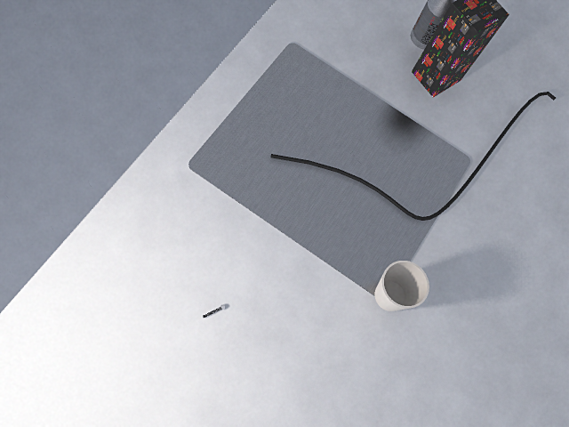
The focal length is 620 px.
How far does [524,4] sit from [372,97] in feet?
1.335

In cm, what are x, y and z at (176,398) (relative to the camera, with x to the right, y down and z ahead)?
(-15.4, 26.5, 87.9)

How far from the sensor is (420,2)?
1198 mm

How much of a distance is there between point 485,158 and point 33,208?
1244 millimetres

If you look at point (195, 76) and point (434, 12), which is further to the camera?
point (195, 76)

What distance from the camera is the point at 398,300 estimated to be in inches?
38.23

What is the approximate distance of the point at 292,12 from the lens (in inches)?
45.11

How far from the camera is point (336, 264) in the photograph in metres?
0.981

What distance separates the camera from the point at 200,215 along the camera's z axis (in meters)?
0.981

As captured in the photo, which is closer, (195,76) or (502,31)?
(502,31)

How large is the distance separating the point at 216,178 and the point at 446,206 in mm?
389

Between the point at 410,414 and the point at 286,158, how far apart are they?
44.5 cm

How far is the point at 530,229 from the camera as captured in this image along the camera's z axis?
3.465 feet

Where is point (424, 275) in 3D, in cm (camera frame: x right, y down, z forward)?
(20.8, 9.2, 91.4)

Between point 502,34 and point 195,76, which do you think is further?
point 195,76

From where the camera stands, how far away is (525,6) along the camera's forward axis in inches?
48.49

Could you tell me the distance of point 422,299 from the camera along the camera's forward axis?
90.1 cm
